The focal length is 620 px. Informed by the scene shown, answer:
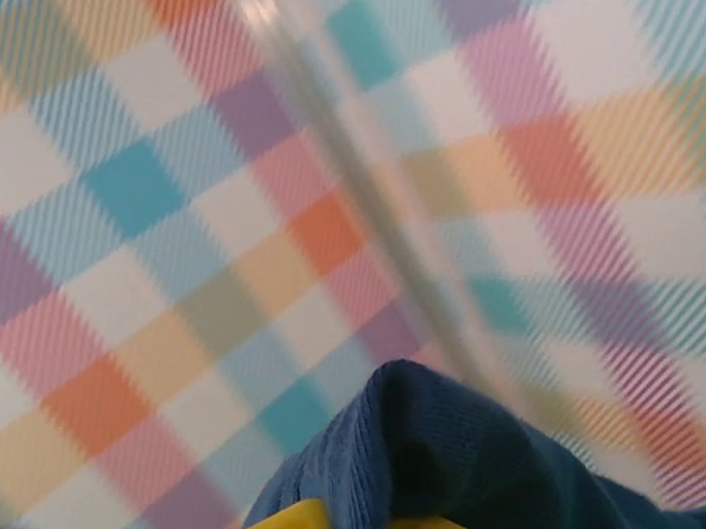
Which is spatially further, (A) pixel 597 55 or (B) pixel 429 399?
(A) pixel 597 55

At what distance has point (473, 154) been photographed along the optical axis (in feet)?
2.114

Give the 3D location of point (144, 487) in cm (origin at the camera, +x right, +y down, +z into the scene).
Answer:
(-24.1, 25.8, 69.1)

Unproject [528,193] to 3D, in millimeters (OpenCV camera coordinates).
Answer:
(174, -70, 619)

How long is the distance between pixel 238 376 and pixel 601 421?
0.451 meters

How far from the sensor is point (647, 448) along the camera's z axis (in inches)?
27.96

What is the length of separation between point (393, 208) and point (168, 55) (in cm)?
33.0

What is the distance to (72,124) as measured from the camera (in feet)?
2.166

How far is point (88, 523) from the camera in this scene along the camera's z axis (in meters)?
0.659

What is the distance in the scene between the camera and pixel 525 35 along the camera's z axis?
0.516 metres

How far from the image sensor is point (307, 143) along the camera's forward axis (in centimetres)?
80.1

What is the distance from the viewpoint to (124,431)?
0.681 metres

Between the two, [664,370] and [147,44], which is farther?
[147,44]

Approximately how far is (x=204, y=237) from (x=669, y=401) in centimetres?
54.6

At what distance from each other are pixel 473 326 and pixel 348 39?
0.404 meters

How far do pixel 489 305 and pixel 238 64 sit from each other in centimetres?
43.0

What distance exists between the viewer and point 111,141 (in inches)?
26.78

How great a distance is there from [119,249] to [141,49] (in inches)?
8.87

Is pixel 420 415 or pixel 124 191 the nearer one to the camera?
pixel 420 415

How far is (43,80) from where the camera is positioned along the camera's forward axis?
0.646m

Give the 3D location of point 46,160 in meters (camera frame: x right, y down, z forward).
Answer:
(-0.322, -0.109, 0.646)

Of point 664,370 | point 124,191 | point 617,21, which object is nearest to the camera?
point 617,21

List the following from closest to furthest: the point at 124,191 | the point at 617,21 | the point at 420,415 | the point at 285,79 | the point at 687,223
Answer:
the point at 420,415 < the point at 617,21 < the point at 687,223 < the point at 124,191 < the point at 285,79
